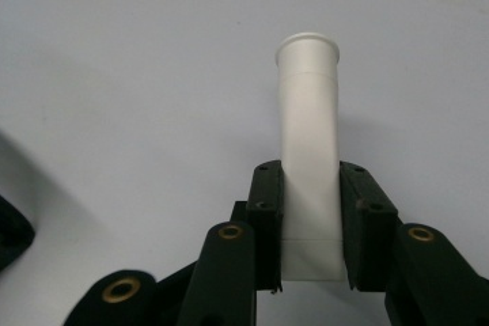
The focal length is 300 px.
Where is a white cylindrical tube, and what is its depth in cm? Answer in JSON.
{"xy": [309, 53], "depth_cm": 11.1}
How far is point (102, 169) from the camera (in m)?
0.16
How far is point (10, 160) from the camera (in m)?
0.17
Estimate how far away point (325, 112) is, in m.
0.11
